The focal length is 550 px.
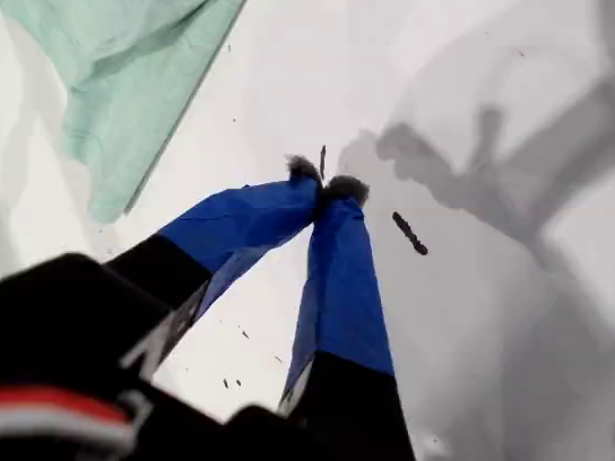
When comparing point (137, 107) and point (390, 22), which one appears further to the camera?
point (137, 107)

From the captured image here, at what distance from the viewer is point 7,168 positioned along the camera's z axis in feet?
1.352

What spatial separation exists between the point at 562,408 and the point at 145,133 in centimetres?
21.0

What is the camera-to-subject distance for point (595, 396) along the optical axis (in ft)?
0.502

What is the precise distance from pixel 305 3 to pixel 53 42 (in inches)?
7.33

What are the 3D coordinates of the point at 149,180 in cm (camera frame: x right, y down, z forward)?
(-8.0, -2.6, 28.5)

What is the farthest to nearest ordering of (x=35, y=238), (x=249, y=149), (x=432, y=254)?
(x=35, y=238) > (x=249, y=149) > (x=432, y=254)

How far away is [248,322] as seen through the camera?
0.251 meters

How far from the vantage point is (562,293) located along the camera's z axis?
0.157 m

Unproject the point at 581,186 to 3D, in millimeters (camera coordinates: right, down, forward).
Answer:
(74, -12, 150)

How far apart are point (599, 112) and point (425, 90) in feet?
0.173

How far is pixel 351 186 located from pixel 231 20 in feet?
0.288

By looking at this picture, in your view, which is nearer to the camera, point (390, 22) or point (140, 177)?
point (390, 22)

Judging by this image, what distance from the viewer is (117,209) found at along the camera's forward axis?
0.974ft

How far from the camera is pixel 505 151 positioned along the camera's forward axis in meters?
0.163

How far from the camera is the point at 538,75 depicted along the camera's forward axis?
0.508 feet

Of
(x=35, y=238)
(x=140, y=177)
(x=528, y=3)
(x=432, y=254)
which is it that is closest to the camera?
(x=528, y=3)

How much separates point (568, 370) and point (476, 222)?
50mm

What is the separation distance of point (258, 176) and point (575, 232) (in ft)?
0.418

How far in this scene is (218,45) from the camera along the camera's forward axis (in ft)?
0.778

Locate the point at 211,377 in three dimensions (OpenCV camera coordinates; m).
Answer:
(-0.047, 0.073, 0.275)

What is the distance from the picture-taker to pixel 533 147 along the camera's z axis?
158 millimetres

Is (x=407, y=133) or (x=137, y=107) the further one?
(x=137, y=107)
